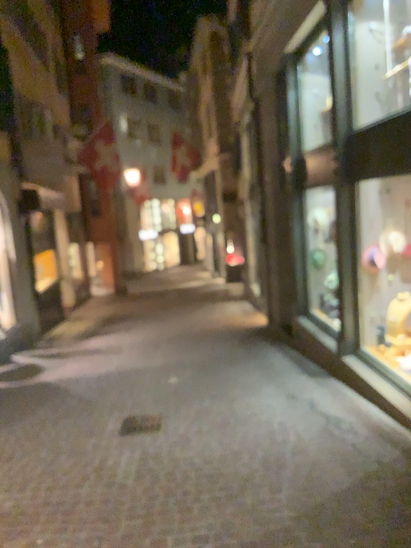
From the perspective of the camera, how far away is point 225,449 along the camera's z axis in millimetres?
3551

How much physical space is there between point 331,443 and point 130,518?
61.3 inches

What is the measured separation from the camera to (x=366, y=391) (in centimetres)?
445

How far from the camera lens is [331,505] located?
2.70 meters

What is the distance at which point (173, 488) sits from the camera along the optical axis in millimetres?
3070

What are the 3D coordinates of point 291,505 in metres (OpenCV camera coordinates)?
(0.51, 1.39, 2.75)

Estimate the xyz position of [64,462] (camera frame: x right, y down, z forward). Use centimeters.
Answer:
(-107, 149, 359)

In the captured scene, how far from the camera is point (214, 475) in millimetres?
3178

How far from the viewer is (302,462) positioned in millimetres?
3229

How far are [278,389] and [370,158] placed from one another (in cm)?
244

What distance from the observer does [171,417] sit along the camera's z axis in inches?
171

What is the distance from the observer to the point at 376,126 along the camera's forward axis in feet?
13.3

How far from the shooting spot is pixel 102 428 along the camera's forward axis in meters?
4.22

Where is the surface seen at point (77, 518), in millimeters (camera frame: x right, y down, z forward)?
(-771, 1512, 2840)
